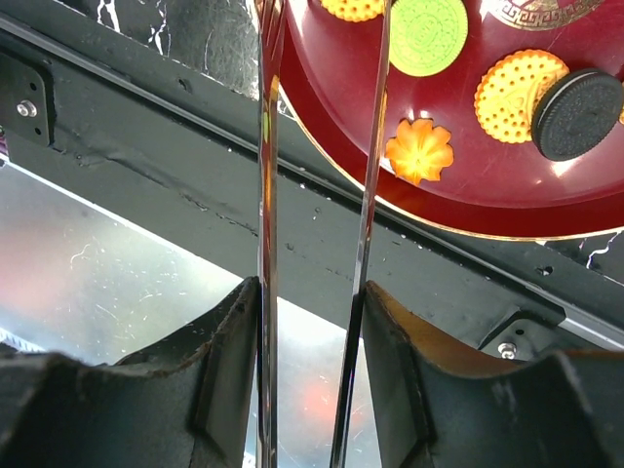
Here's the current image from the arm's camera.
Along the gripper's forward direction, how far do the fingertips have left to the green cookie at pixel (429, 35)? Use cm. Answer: About 13.5 centimeters
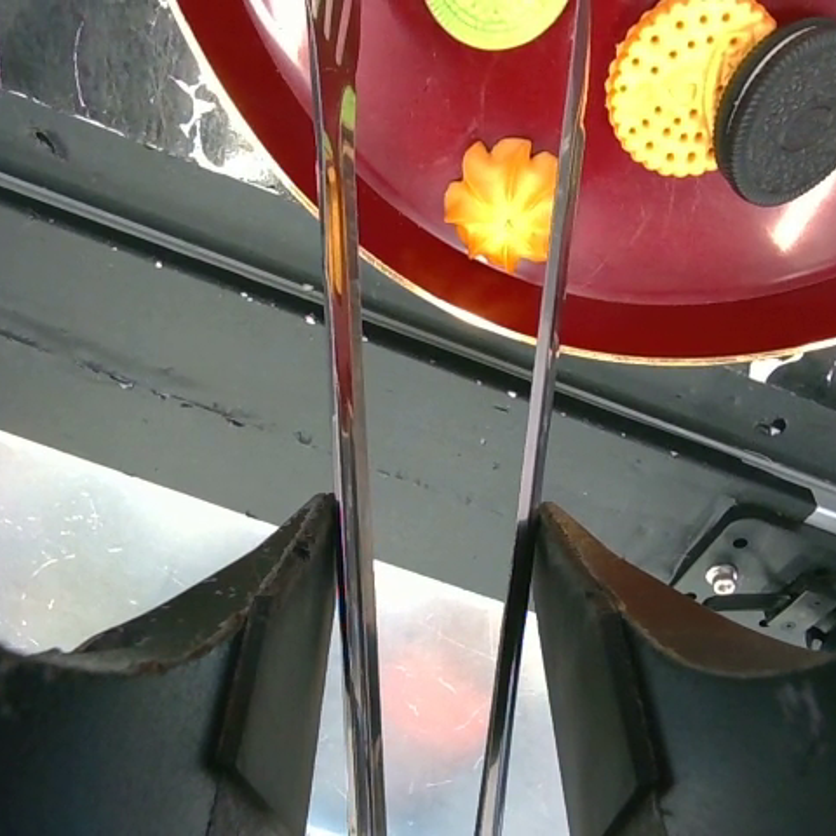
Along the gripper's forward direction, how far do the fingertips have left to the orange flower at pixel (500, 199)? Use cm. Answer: About 11.6 centimeters
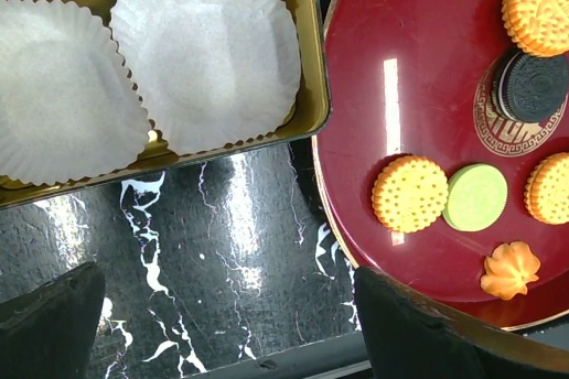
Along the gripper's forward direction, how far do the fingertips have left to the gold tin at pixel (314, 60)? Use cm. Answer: About 10.4 centimeters
